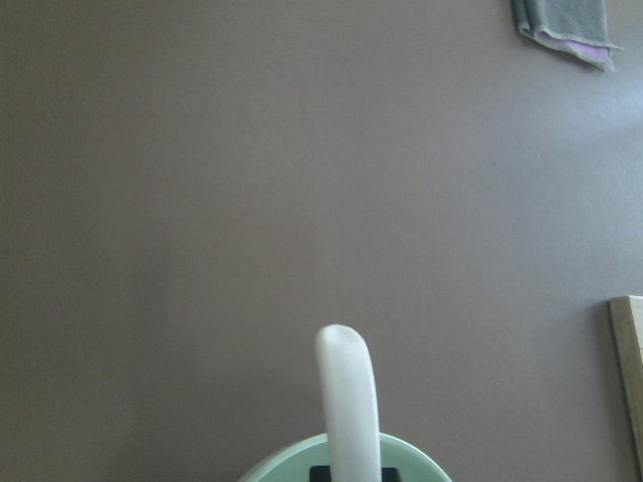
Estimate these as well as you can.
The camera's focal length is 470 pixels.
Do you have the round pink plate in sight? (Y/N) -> N
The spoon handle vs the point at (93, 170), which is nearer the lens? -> the spoon handle
